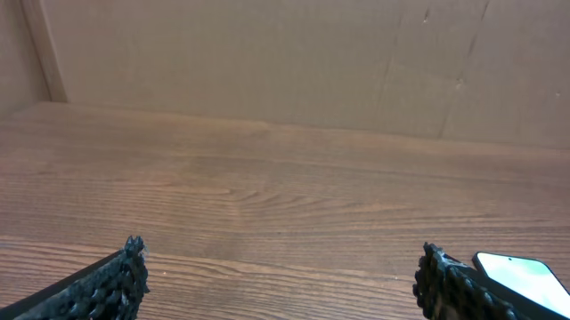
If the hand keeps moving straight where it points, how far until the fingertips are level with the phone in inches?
5.8 inches

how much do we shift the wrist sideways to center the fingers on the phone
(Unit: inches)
9.8 inches to the right

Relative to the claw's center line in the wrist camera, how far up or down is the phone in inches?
6.6 inches down

